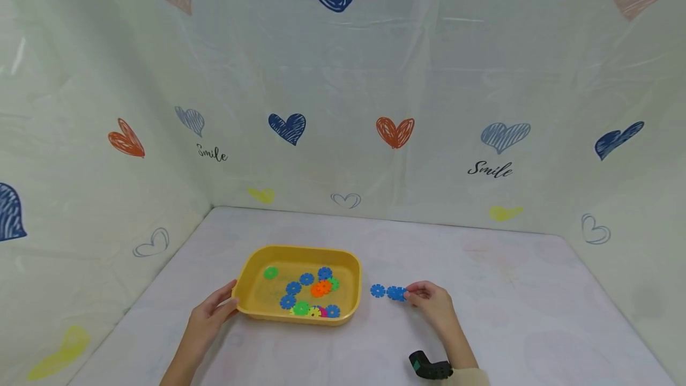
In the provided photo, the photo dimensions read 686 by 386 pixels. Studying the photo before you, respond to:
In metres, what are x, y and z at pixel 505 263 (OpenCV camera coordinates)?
(0.387, 0.190, 0.604)

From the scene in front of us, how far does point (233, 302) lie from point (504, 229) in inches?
27.11

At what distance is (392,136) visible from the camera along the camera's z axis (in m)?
0.493

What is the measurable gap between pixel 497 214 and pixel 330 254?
0.441 metres

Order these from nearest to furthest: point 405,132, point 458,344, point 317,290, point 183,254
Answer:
point 458,344, point 405,132, point 317,290, point 183,254

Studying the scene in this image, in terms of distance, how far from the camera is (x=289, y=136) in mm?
515

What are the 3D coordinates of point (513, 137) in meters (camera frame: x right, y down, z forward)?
(0.314, -0.116, 0.463)

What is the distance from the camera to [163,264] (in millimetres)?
577

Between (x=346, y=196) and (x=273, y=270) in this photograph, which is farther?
(x=346, y=196)

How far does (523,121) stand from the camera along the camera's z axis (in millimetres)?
441

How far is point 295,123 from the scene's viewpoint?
0.483 m

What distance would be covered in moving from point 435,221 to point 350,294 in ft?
1.063

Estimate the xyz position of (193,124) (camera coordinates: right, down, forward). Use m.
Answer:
(-0.315, -0.158, 0.515)

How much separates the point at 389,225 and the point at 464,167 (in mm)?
273

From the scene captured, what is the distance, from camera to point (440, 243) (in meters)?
0.657

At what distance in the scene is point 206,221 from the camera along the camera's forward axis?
0.696 meters

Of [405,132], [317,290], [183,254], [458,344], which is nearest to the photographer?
[458,344]

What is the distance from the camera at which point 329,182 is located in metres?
0.616

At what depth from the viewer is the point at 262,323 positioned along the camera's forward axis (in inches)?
18.85

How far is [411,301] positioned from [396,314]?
6.0cm

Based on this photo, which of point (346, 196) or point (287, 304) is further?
point (346, 196)

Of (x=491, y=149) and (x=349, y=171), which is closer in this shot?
(x=491, y=149)

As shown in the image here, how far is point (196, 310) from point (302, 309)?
187 millimetres
